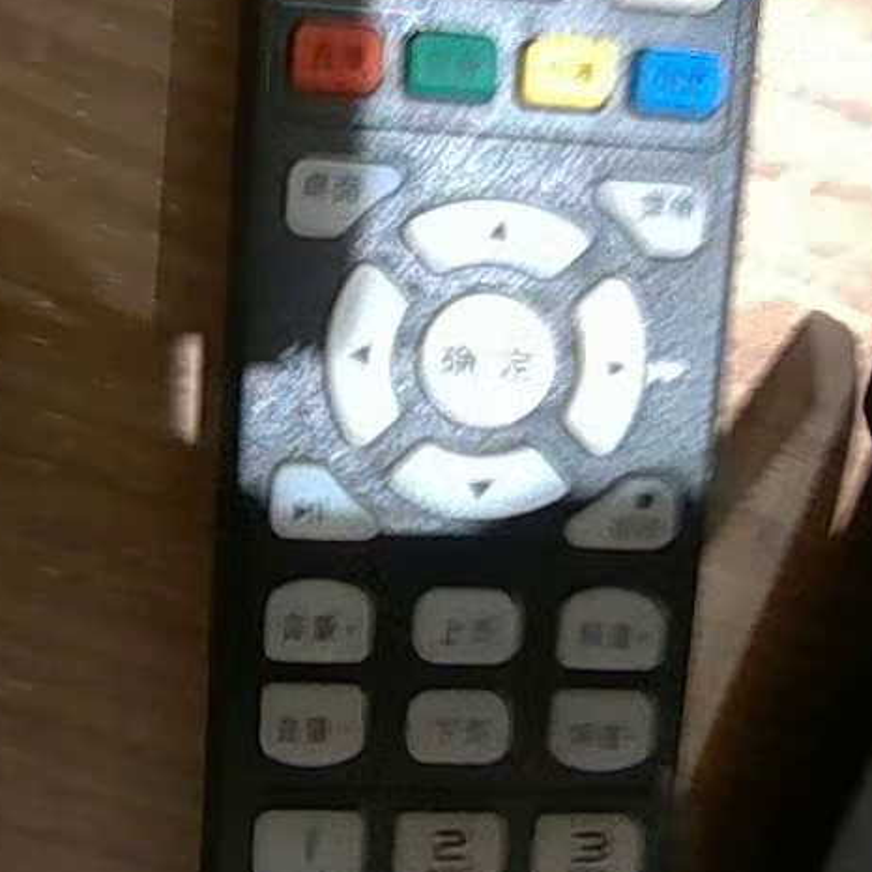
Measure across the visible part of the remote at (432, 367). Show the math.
Physical size ≈ 4.7 cm
Opposite edges: (226, 361), (718, 376)
Apparent size = √((718 − 226)² + (376 − 361)²) = 492 px
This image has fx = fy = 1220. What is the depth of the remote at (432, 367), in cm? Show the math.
Depth = focal length × physical size / apparent size = 1220 × 4.7 / 492 = 11.7 cm
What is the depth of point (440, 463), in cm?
11.7
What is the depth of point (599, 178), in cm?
11.4
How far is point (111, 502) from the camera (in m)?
0.13
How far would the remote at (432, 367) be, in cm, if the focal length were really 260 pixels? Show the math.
Depth = focal length × physical size / apparent size = 260 × 4.7 / 492 = 2.5 cm
